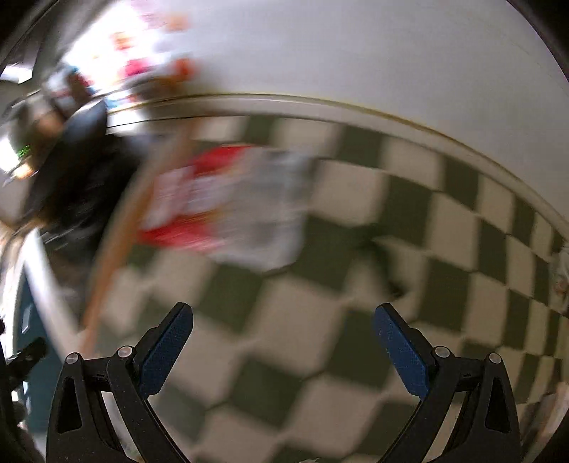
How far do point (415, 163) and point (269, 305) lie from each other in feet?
0.862

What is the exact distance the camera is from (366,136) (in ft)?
0.904

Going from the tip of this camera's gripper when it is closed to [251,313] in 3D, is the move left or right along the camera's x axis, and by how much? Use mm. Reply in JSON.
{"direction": "left", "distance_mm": 37}

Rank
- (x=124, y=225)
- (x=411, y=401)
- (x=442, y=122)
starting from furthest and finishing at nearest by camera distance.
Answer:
(x=124, y=225)
(x=442, y=122)
(x=411, y=401)

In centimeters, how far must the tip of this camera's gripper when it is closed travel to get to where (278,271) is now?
10.1

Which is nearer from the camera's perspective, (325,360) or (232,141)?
(325,360)

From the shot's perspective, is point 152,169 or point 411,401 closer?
point 411,401

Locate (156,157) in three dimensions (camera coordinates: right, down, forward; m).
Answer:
(-0.232, -0.150, 0.326)

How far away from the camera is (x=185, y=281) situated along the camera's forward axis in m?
0.240

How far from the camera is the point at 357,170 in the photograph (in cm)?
26.0

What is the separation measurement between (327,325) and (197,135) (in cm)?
35.4

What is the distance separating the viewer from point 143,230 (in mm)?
273

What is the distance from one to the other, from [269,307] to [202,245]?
0.359ft

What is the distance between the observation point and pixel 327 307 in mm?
213

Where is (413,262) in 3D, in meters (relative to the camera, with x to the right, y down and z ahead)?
(0.143, 0.023, 0.216)

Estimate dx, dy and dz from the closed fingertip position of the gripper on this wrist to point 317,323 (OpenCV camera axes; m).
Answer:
(0.030, 0.045, 0.079)

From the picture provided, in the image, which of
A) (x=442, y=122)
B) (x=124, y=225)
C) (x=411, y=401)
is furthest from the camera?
(x=124, y=225)

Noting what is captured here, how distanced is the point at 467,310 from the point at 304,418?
0.725 ft

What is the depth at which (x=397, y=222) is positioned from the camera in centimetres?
23.2

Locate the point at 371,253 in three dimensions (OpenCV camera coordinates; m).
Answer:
(0.092, 0.012, 0.225)

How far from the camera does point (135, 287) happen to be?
242 millimetres

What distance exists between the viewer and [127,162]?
1.032ft

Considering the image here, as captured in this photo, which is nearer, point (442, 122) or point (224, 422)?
point (224, 422)

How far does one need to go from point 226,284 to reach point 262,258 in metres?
0.050

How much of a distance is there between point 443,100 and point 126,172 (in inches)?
20.43

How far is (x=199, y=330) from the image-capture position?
218 mm

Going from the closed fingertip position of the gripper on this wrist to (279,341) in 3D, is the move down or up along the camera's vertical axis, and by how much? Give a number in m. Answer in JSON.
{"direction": "down", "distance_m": 0.063}
